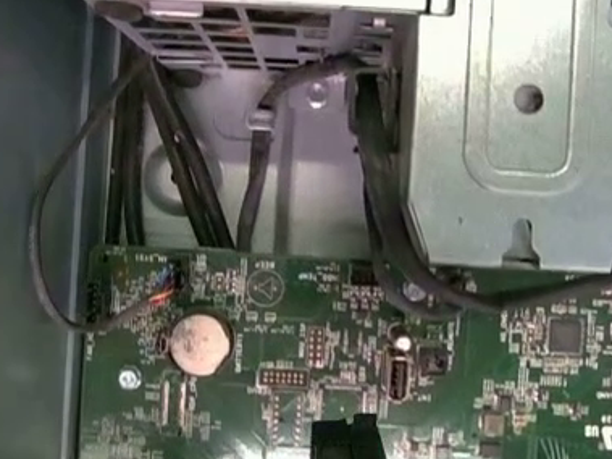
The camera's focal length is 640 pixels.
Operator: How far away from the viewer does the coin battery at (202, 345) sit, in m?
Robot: The z-distance from the camera to the coin battery at (202, 345) is 0.214 m.
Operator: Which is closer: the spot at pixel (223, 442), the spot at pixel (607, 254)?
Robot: In this photo, of the spot at pixel (223, 442) and the spot at pixel (607, 254), the one closer to the camera is the spot at pixel (607, 254).
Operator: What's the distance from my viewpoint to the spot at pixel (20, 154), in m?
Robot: The estimated depth of the spot at pixel (20, 154) from the camera is 0.166 m.
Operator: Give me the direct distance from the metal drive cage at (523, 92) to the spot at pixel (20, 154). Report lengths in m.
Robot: The vector from the metal drive cage at (523, 92) to the spot at pixel (20, 154) has a length of 0.125 m.
